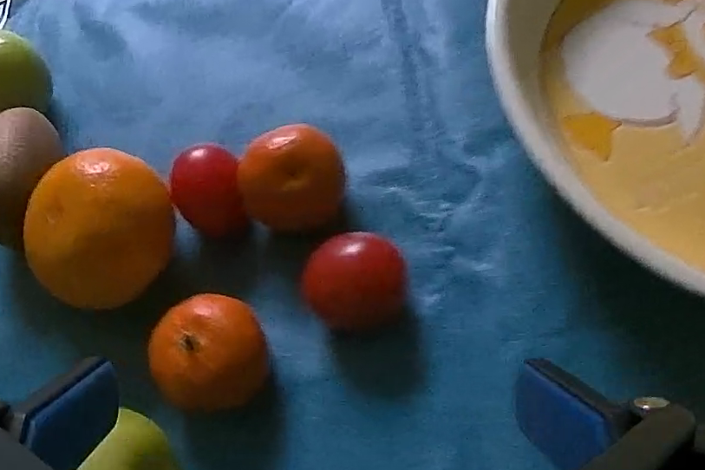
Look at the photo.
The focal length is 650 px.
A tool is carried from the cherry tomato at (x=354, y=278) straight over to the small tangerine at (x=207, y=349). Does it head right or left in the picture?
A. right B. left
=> B
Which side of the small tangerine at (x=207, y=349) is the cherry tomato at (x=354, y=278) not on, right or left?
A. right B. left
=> B
